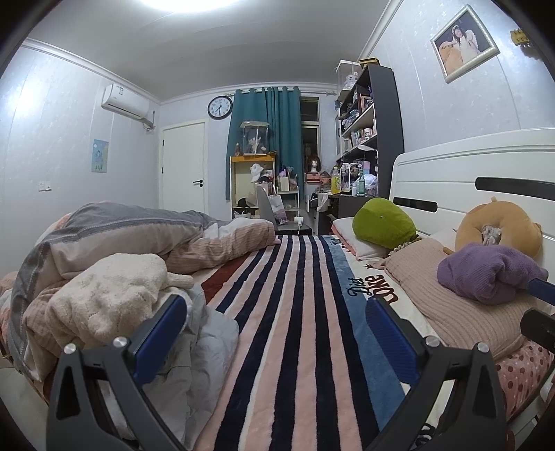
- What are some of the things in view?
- Bed, striped cover, cushions, blankets, shelves, curtain, door, clock, air conditioner, framed picture
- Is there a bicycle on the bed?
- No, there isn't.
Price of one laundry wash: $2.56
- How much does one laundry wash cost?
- $2.56
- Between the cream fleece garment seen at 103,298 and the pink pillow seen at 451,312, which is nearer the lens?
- the cream fleece garment
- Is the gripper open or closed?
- The gripper is open.
